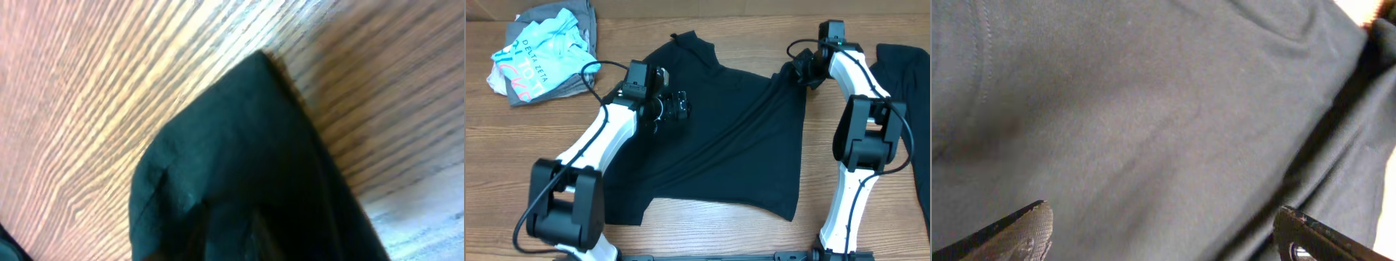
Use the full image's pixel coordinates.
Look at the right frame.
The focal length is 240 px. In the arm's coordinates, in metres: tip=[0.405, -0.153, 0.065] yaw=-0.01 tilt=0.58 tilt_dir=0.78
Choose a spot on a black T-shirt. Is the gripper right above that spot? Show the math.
Black T-shirt: at (1148, 109)
Where the gripper would land: (1118, 172)
Offset right in the image ≈ 0.023 m
Offset up in the image ≈ 0.044 m
Image right, in the arm's axes = (cos(yaw), sin(yaw)) = (cos(-0.01), sin(-0.01)) = (1.000, -0.010)
Image up, in the arm's axes = (-sin(yaw), cos(yaw)) = (0.010, 1.000)
Move = offset right · image right + offset up · image up = 0.023 · (1.000, -0.010) + 0.044 · (0.010, 1.000) = (0.023, 0.044) m
New position = tip + move = (0.405, -0.153) + (0.023, 0.044) = (0.428, -0.109) m
Distance to move = √(0.023² + 0.044²) = 0.050 m
Lined up (within 0.02 m)? 0.050 ≥ 0.02, so no
